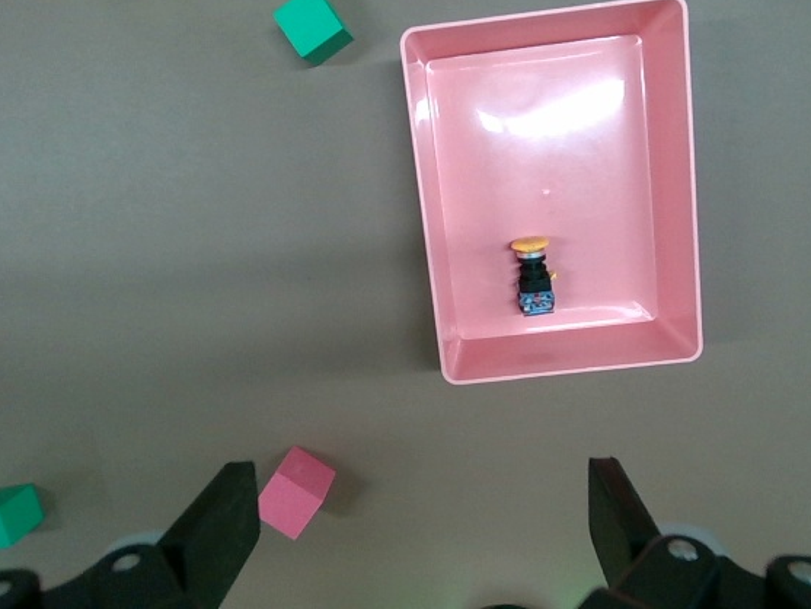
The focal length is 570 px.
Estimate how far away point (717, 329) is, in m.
0.604
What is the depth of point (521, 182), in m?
0.583
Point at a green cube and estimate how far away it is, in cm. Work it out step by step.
Location: (309, 22)
Edge pixels: (290, 42), (334, 11)
Size in the image = sqrt((334 - 290)^2 + (42 - 11)^2) = 54 px
Real size ≈ 5.0 cm
Depth = focal length * real size / size in the image = 570 * 5.0 / 54 = 52.8 cm
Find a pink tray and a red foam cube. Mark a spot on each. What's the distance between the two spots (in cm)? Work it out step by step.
Pink tray: pixel (552, 127), depth ≈ 56.9 cm
Red foam cube: pixel (293, 493), depth ≈ 60.0 cm
Offset in the image plane ≈ 47.0 cm
Depth offset = 60.0 - 56.9 = 3.1 cm
Straight-line distance = sqrt(offset in the image plane^2 + depth offset^2) = sqrt(47.0^2 + 3.1^2) = 47.1 cm
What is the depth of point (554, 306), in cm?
60.9
